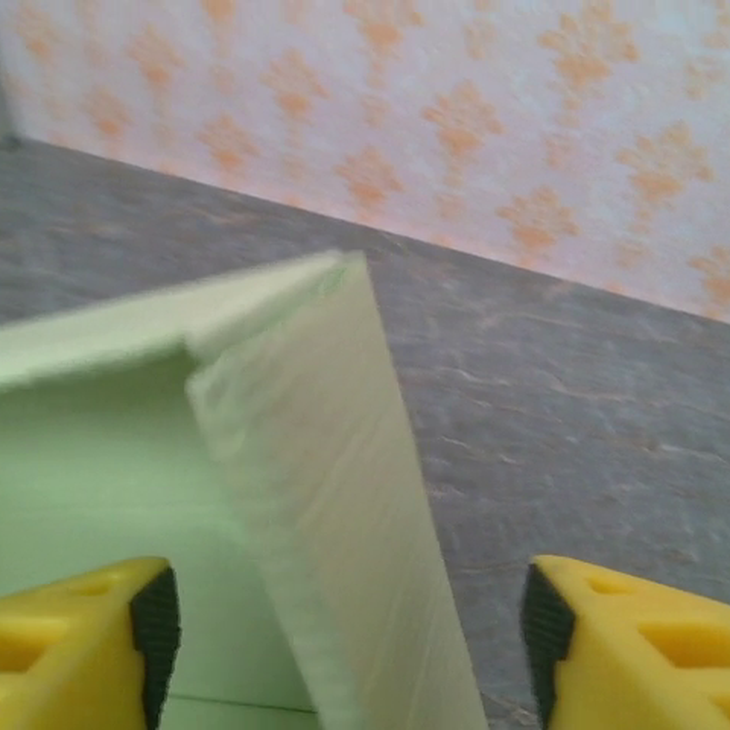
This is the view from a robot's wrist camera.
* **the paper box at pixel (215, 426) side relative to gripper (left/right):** left
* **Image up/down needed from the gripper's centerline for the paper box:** up
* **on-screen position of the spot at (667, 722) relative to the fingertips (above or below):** below
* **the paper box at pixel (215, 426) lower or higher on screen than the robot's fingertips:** higher
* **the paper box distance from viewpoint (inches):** 2
